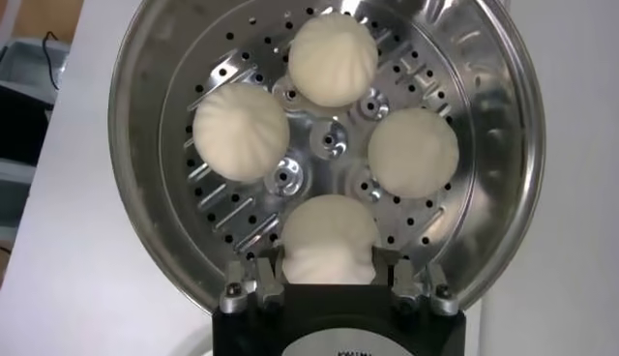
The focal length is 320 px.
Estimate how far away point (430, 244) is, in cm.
28.6
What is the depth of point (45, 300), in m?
0.367
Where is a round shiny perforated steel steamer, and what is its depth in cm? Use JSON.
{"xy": [200, 44], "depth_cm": 27.0}
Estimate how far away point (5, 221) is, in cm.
83.9
